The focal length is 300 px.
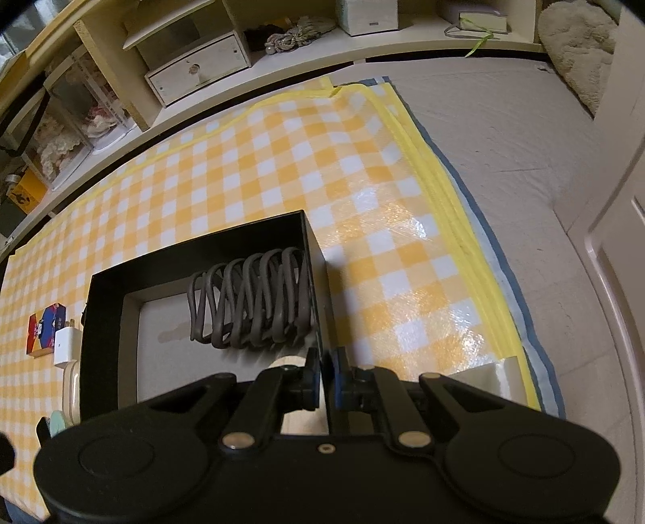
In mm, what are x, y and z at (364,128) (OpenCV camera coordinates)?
(34, -147, 264)

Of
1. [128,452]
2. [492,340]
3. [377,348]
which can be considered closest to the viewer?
[128,452]

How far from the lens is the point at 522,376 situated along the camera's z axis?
14.5 centimetres

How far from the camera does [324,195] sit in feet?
0.828

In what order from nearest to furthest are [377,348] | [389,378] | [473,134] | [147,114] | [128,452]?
1. [128,452]
2. [389,378]
3. [377,348]
4. [473,134]
5. [147,114]

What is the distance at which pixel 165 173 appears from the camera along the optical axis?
31.2 cm

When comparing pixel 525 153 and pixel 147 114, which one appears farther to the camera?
pixel 147 114

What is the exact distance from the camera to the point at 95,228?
309 millimetres

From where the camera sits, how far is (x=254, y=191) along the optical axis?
0.274 m

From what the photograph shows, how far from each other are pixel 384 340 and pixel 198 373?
0.149m

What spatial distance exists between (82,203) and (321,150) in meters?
0.377

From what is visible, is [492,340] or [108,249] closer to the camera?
[492,340]

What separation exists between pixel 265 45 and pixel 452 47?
0.323 meters

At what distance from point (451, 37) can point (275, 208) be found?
415mm

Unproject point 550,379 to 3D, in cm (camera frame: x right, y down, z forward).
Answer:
(15.8, 7.2, 16.4)

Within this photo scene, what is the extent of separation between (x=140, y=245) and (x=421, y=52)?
1.586 ft

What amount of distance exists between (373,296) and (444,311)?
52mm

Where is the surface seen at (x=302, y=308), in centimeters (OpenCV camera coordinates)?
(-1.4, 1.6, 16.2)

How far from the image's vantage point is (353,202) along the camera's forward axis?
0.243m

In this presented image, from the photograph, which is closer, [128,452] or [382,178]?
[128,452]

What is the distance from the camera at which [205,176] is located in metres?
0.296

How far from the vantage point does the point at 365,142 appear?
25.8 centimetres

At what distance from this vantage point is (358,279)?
22.0 centimetres
